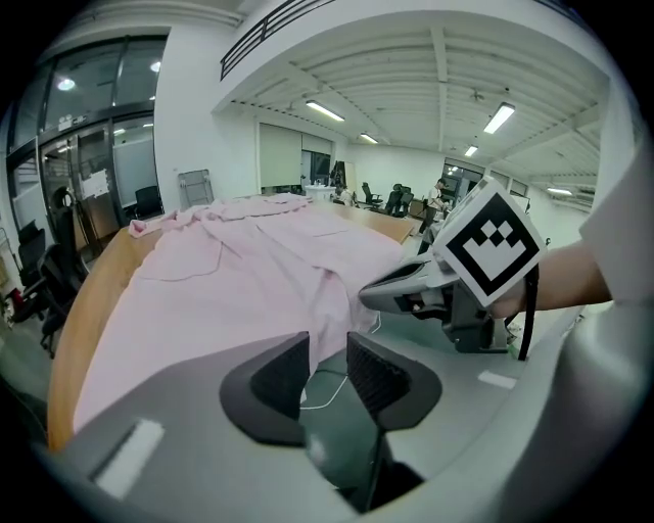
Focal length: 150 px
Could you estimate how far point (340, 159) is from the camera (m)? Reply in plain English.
Seen from the camera, point (340, 159) lies at a depth of 5.909 m.
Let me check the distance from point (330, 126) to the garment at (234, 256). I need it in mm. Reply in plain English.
Measured point to point, point (330, 126) and the garment at (234, 256) are 6112 mm apart.
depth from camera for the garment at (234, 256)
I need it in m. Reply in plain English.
The garment at (234, 256) is at a depth of 0.263 m.
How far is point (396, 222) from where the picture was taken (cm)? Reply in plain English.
The z-distance from the camera to point (396, 222) is 58.2 cm.
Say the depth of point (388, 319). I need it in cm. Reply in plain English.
Along the camera's viewing axis, point (388, 319) is 111.9 cm out.
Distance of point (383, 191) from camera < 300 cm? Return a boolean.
false
